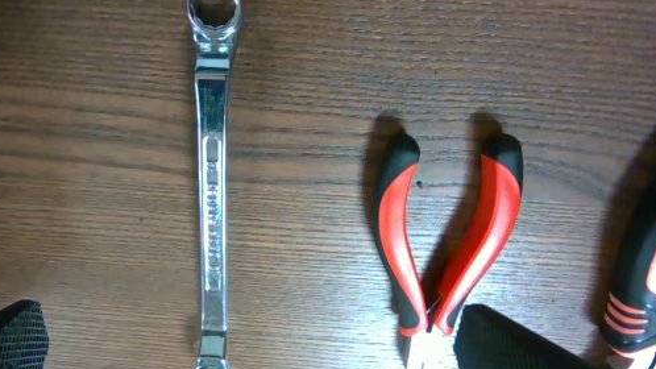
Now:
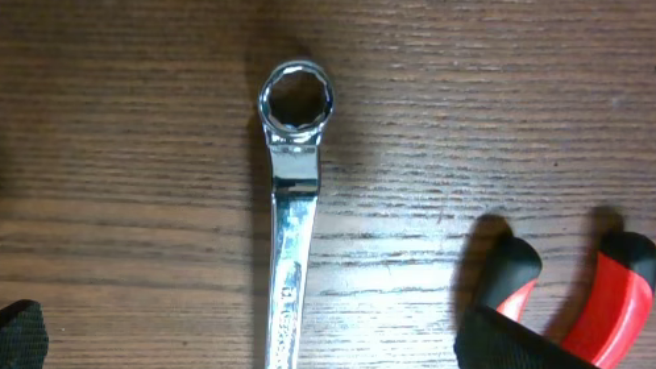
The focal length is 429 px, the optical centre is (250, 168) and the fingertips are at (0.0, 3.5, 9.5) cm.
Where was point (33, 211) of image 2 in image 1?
[29, 98]
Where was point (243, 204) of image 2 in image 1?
[183, 97]
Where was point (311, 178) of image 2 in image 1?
[224, 69]
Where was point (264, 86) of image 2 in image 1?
out of view
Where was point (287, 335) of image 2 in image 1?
[216, 212]
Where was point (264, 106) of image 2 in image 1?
[190, 10]
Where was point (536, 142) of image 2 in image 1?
[417, 53]
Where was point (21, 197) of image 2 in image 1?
[21, 85]
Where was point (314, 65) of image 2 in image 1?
out of view
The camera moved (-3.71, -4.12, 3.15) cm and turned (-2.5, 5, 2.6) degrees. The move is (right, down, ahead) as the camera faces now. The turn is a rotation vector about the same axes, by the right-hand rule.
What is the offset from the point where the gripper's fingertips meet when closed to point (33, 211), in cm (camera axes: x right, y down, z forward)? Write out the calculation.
Match in image 1: (29, 98)
Lens distortion: small
Corrected for the turn = (29, 98) rotated by (2.5, -5, -2.6) degrees = (-26, 86)
Shift in y = 86 - 211 = -125 px
Pixels from centre = 86 - 168 = -82 px
Depth = (focal length * move down - pixels from centre * move ahead) / shift = (429 * (-4.12) - (-82) * 3.15) / (-125) = (-1767.48 - (-258.3)) / (-125) = -1509.18 / (-125) = 12.1 cm
Right of the camera = (x - centre x) * depth / focal length = (33 - 250) * 12.1 / 429 = -6.1 cm
Down from the camera = (y - centre y) * depth / focal length = (211 - 168) * 12.1 / 429 = 1.2 cm
Offset = (right, down, depth) - fingertips = (-6.1, 1.2, 12.1) - (0.0, 3.5, 9.5) = (-6.1, -2.3, 2.6) cm
Between the fingers? no
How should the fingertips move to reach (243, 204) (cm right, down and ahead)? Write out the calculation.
Match in image 1: (183, 97)
Lens distortion: small
Corrected for the turn = (183, 97) rotated by (2.5, -5, -2.6) degrees = (140, 80)
Shift in y = 80 - 204 = -124 px
Pixels from centre = 80 - 168 = -88 px
Depth = (focal length * move down - pixels from centre * move ahead) / shift = (429 * (-4.12) - (-88) * 3.15) / (-124) = (-1767.48 - (-277.2)) / (-124) = -1490.28 / (-124) = 12.0 cm
Right of the camera = (x - centre x) * depth / focal length = (243 - 250) * 12.0 / 429 = -0.2 cm
Down from the camera = (y - centre y) * depth / focal length = (204 - 168) * 12.0 / 429 = 1.0 cm
Offset = (right, down, depth) - fingertips = (-0.2, 1.0, 12.0) - (0.0, 3.5, 9.5) = (-0.2, -2.5, 2.5) cm
Between the fingers? no
